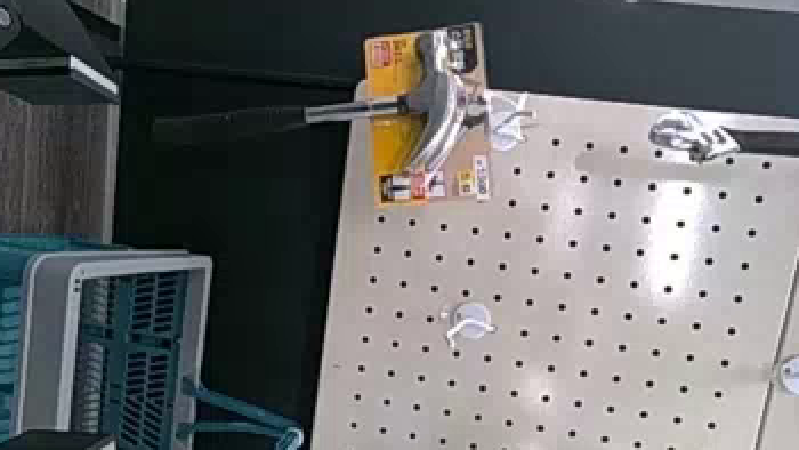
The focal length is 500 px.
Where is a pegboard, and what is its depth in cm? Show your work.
Pixel: (580, 419)
Opposite edges: (329, 305), (773, 361)
Apparent size = √((773 − 329)² + (361 − 305)²) = 448 px
True size ≈ 39.5 cm
Depth = focal length × true size / apparent size = 500 × 39.5 / 448 = 44.1 cm
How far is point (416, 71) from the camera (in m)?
0.381
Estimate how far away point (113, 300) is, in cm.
48.5
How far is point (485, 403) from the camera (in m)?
0.465
